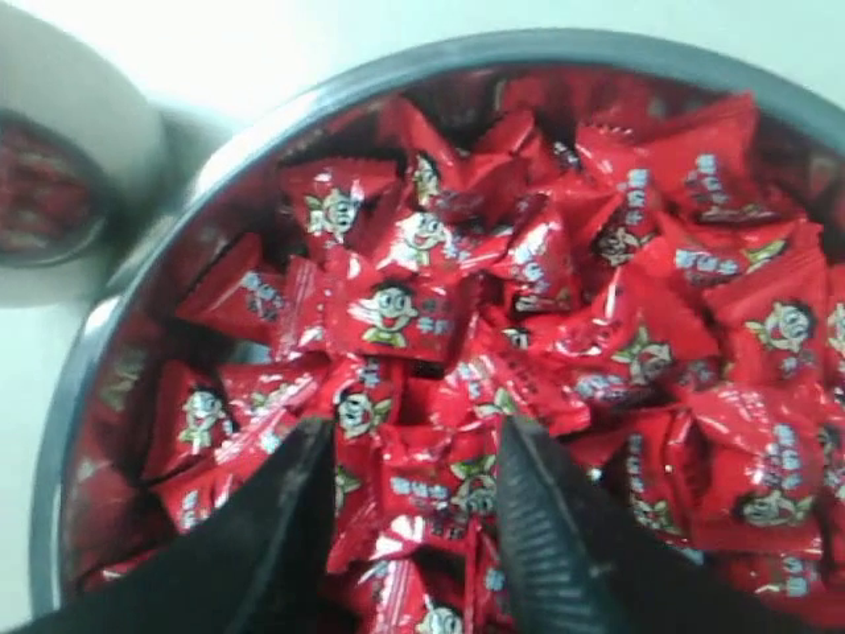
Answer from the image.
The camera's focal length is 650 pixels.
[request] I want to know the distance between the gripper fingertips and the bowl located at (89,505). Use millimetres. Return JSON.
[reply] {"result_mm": 96}
